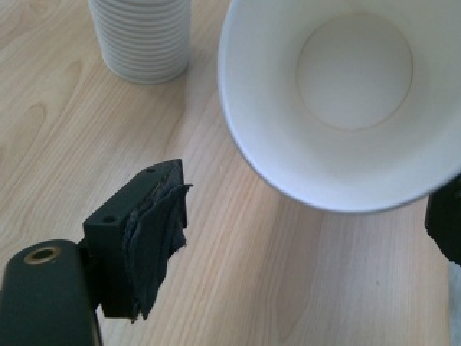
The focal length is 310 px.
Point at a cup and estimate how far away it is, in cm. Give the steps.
Location: (141, 26)
Opposite edges: (98, 41), (189, 41)
Apparent size = 189 − 98 = 91 px
Real size ≈ 6.9 cm
Distance = focal length × real size / apparent size = 310 × 6.9 / 91 = 23.5 cm
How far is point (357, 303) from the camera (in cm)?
22.5
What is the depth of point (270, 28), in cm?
9.8
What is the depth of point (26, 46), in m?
0.252
